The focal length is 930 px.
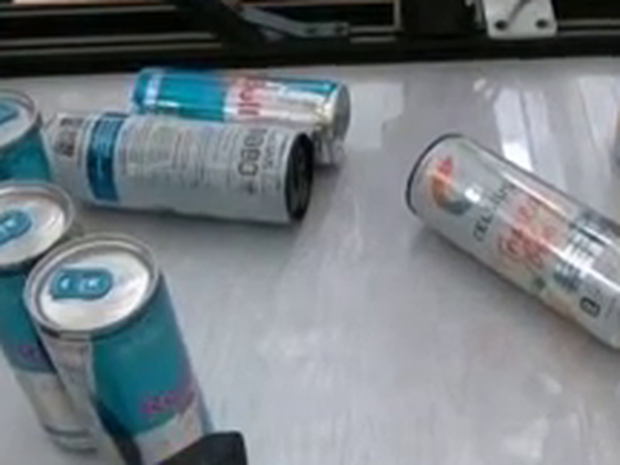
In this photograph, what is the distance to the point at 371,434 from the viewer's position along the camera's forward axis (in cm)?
46.7

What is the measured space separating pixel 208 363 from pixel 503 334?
0.16 metres

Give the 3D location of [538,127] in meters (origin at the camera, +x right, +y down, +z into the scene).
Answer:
(0.156, -0.071, 0.631)

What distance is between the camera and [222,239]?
23.00 inches

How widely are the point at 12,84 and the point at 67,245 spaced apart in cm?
36.6

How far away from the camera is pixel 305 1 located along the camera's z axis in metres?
0.74

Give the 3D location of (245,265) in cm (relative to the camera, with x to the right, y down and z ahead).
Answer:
(-3.6, 2.1, 56.5)

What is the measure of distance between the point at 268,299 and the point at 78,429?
13.2 cm

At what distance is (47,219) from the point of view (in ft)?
1.34

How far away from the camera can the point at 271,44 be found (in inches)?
27.49

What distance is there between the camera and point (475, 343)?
503 millimetres

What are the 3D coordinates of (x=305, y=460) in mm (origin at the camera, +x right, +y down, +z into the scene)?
(-1, 114, 460)

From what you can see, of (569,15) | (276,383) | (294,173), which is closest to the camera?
(276,383)

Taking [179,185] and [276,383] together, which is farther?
[179,185]

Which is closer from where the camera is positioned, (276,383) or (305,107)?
(276,383)

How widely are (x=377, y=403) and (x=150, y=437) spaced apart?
0.13 m

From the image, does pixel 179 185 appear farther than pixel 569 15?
No

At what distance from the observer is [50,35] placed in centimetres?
74.3

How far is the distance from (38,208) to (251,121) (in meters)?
0.19

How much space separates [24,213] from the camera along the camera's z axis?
40.9 cm

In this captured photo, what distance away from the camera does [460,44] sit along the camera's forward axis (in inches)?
27.19

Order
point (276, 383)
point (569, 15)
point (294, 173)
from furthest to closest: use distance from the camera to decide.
1. point (569, 15)
2. point (294, 173)
3. point (276, 383)

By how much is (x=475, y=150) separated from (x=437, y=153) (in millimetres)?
21
